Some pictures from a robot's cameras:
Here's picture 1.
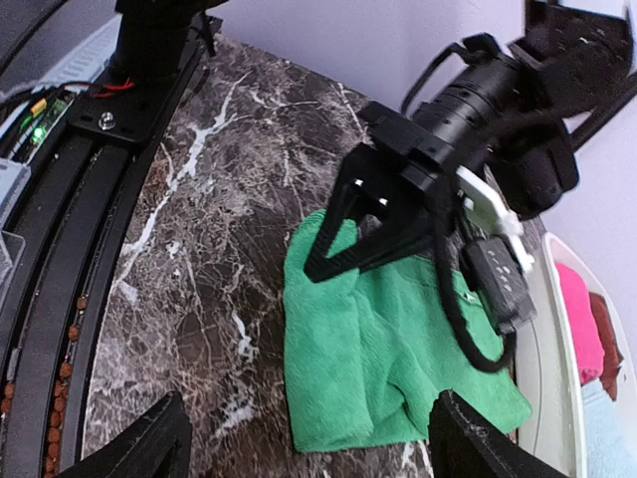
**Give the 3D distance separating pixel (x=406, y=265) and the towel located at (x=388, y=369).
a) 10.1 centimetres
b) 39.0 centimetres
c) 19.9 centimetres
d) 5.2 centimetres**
a)

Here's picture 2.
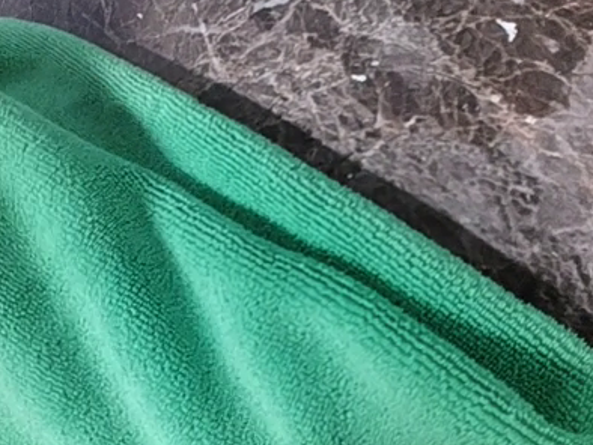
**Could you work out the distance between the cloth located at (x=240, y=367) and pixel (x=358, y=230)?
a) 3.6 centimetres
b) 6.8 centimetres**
a)

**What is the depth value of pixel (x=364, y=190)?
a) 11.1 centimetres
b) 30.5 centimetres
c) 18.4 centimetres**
a)

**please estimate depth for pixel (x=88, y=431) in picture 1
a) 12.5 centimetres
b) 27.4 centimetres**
a)

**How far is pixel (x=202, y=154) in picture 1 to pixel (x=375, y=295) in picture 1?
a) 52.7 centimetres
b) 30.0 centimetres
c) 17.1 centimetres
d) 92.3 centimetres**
c)

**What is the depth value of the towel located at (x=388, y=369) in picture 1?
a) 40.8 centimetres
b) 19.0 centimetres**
b)

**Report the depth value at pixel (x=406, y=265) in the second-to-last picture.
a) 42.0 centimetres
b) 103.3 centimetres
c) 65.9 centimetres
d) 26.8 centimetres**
d)

